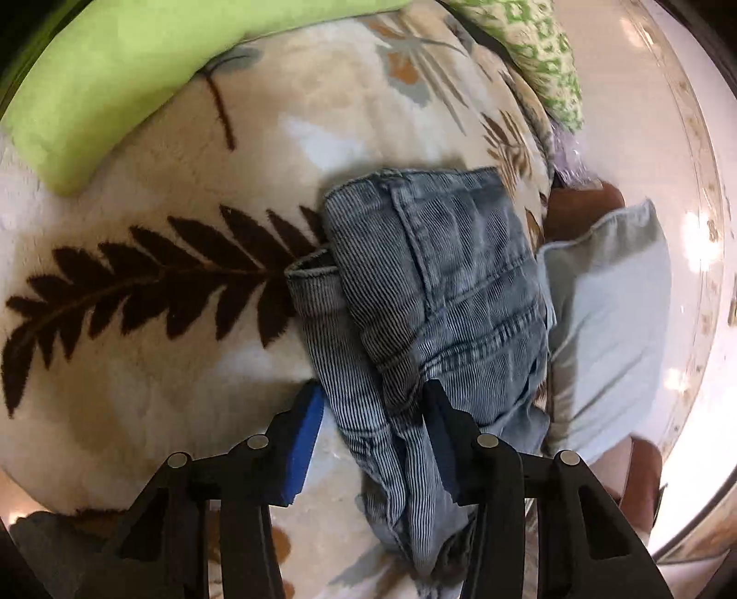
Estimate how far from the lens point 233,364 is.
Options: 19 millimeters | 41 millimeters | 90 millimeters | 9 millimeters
90 millimeters
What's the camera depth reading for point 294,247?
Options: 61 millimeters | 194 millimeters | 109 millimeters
109 millimeters
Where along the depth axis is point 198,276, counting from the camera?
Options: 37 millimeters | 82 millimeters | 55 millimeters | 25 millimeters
82 millimeters
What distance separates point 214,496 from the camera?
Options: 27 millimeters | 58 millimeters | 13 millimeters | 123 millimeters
58 millimeters
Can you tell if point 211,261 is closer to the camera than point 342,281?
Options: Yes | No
Yes
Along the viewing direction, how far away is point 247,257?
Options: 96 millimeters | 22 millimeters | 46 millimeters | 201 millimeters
96 millimeters
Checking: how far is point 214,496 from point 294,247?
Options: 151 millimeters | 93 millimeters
93 millimeters
